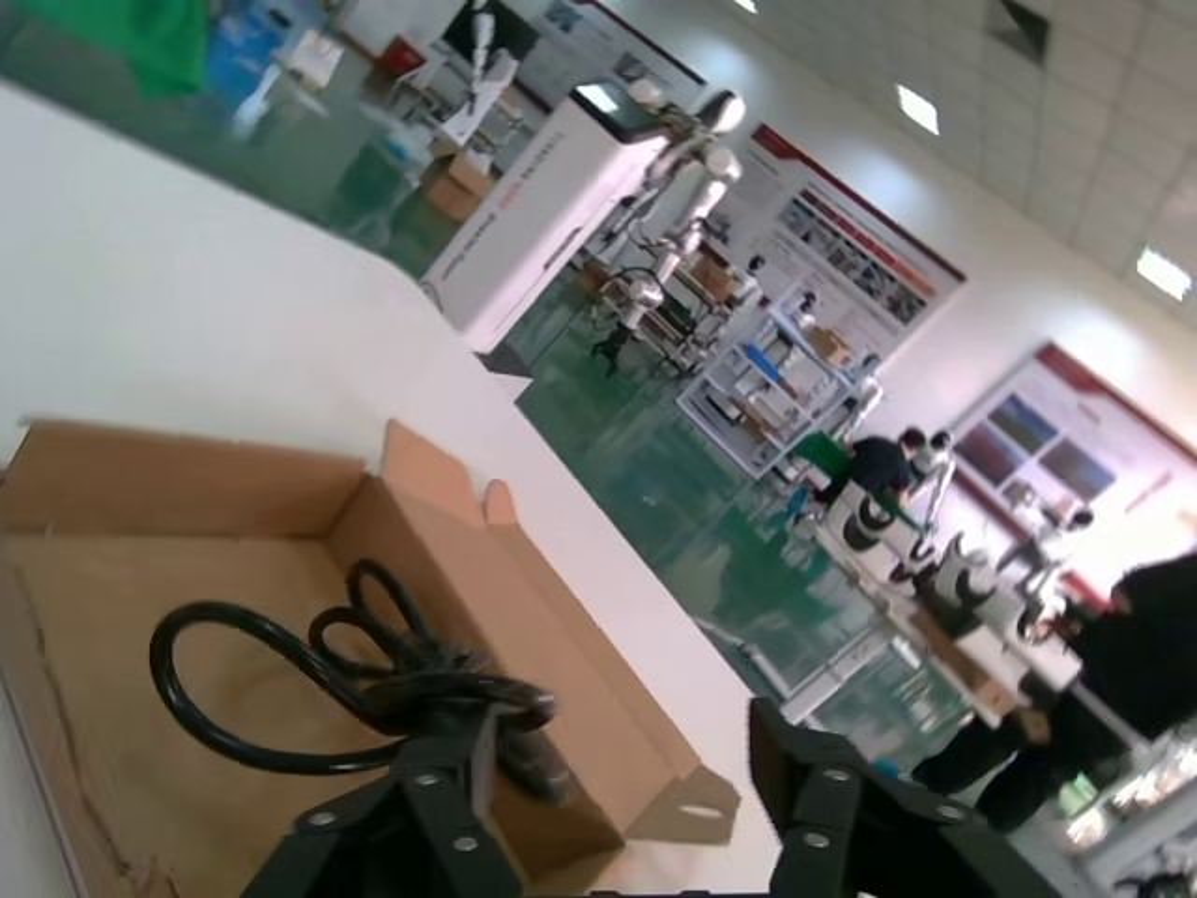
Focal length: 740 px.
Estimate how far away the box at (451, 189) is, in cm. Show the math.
Actual span ≈ 39.1 cm
Edges: (438, 207), (472, 164)
Span in pixels = √((472 - 438)² + (207 - 164)²) = 55 px
Distance from the camera = focal length × actual span / span in pixels = 740 × 39.1 / 55 = 526.1 cm
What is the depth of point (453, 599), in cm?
37.6
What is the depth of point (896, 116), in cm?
614.7
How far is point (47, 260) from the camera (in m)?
0.448
